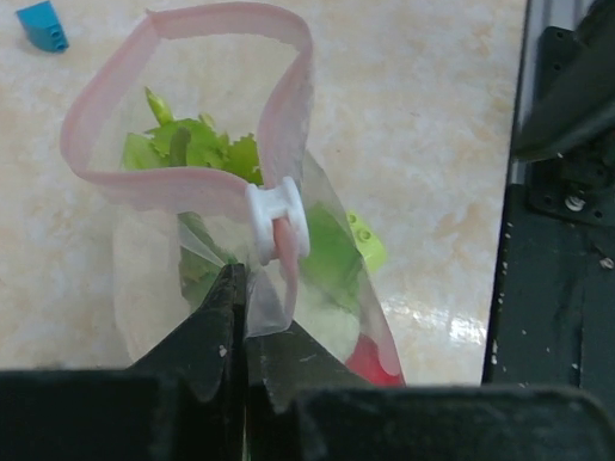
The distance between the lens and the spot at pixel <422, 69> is 490 mm.
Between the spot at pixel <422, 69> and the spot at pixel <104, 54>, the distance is 293 mm.
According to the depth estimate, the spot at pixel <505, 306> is 414 mm from the camera.
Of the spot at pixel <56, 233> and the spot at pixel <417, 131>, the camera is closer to the spot at pixel <56, 233>.
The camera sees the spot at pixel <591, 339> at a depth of 409 mm.
